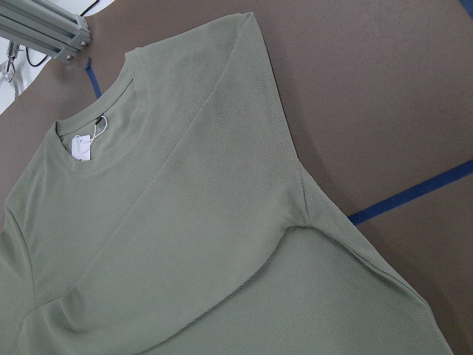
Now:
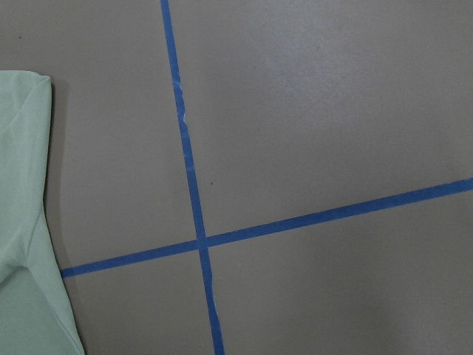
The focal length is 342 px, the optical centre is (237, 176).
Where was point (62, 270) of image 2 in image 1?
[350, 217]
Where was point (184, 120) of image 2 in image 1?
out of view
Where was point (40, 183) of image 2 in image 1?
[284, 130]
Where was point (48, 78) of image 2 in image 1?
[252, 13]
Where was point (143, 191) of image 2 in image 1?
[436, 94]
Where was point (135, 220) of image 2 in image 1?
[437, 131]
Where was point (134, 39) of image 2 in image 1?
out of view
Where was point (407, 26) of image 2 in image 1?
out of view
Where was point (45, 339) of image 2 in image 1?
[357, 300]
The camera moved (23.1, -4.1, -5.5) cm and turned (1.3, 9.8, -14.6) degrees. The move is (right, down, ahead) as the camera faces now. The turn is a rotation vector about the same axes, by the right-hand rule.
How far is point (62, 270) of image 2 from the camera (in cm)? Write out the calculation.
In image 1: (350, 217)
Lens distortion: small
Corrected for the turn = (350, 217) rotated by (-1.3, -9.8, 14.6) degrees = (275, 242)
Parallax in x = 275 - 62 = 213 px
Pixels from centre = 275 - 237 = 38 px
Depth = (focal length * move right - pixels from centre * move ahead) / parallax = (342 * 23.1 - 38 * (-5.5)) / 213 = (7900.2 - (-209)) / 213 = 8109.2 / 213 = 38.1 cm
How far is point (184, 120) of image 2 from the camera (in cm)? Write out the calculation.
In image 1: out of view, so can't triangulate
Depth ~ 37.4 cm
